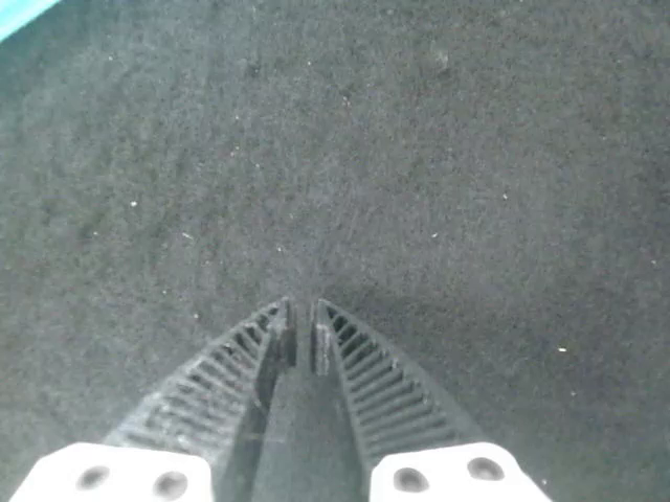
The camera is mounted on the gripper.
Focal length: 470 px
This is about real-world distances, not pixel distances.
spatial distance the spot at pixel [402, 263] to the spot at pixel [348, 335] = 3 centimeters
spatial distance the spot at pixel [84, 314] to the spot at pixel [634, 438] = 16 centimeters
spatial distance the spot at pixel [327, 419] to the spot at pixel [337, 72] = 10 centimeters
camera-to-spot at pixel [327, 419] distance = 14 centimeters
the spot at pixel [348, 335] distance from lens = 12 centimeters
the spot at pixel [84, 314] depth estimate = 14 centimeters
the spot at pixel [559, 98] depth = 14 centimeters
